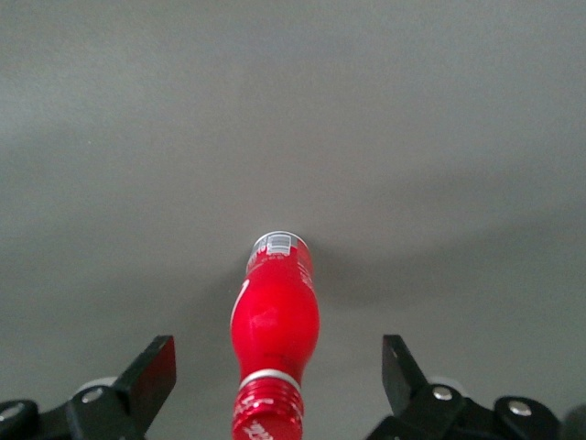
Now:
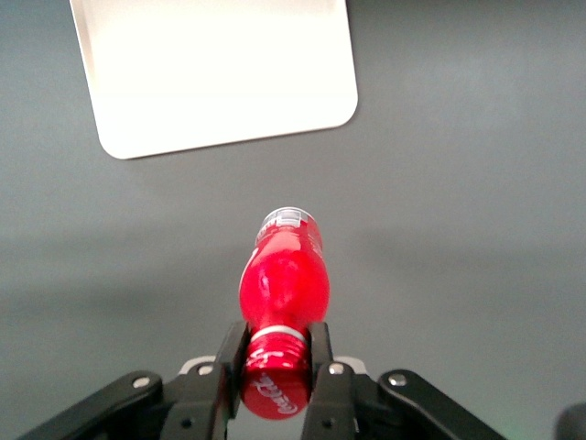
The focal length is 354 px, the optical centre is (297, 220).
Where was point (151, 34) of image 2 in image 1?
out of view
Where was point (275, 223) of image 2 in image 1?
moved
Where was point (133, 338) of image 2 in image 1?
[45, 348]
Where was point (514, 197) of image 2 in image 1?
out of view
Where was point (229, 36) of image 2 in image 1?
out of view
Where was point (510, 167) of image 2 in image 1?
out of view
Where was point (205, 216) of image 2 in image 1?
[104, 91]
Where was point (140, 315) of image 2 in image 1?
[44, 307]
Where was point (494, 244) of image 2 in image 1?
out of view
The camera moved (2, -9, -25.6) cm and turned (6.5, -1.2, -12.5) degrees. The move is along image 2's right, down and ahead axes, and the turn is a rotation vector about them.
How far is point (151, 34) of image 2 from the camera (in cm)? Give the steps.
In image 1: out of view, so can't triangulate
Estimated depth ≈ 50.0 cm
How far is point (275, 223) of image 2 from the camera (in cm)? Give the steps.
In image 1: it moved, so can't triangulate
Estimated depth ≈ 24.7 cm
